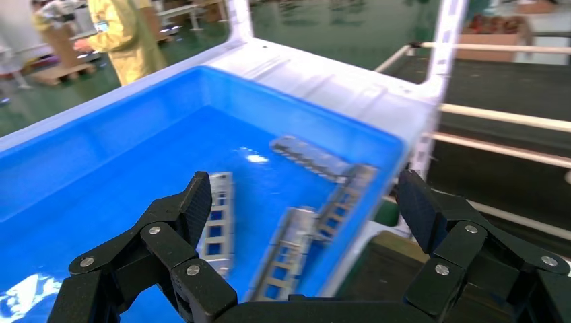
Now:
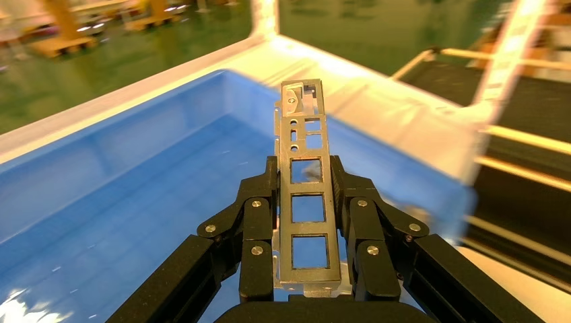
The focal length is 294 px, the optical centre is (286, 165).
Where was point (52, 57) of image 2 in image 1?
[53, 85]
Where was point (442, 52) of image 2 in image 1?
[421, 46]
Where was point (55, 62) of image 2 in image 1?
[57, 90]
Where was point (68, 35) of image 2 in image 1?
[68, 63]
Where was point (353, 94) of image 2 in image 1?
[321, 82]
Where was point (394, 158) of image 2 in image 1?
[344, 123]
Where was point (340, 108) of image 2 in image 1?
[309, 93]
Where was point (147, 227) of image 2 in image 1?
[134, 198]
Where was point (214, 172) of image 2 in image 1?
[193, 153]
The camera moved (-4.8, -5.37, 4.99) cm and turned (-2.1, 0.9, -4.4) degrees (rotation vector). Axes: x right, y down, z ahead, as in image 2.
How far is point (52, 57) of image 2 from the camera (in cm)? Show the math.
In image 1: (53, 85)
Lens distortion: small
Without the rotation = (53, 85) rotated by (2.1, -0.9, 4.4) degrees = (50, 54)
Shift in y = 54 - 57 = -3 px, too small to triangulate
Depth ≈ 315.1 cm
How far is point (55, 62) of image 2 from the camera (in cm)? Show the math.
In image 1: (57, 90)
Lens distortion: small
Without the rotation = (57, 90) rotated by (2.1, -0.9, 4.4) degrees = (54, 59)
Shift in y = 59 - 62 = -3 px, too small to triangulate
Depth ≈ 308.5 cm
